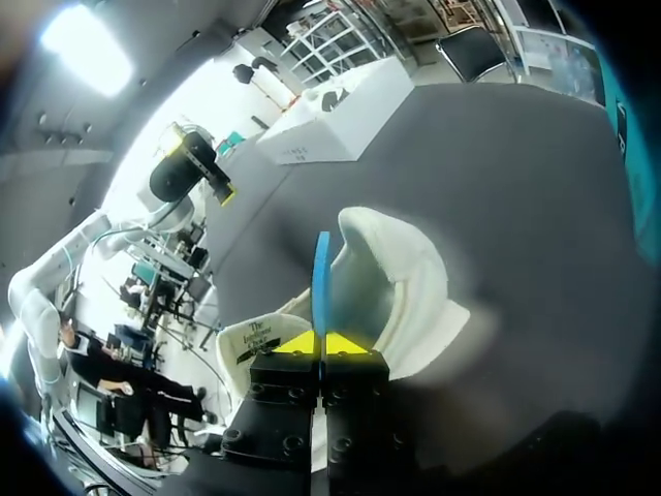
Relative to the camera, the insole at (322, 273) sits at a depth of 11.2 cm.
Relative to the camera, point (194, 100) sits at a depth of 302.5 cm.
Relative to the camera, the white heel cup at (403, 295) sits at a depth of 9.8 cm.
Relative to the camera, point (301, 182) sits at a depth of 46.3 cm.
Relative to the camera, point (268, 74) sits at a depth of 347.4 cm.
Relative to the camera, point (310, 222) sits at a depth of 35.7 cm.
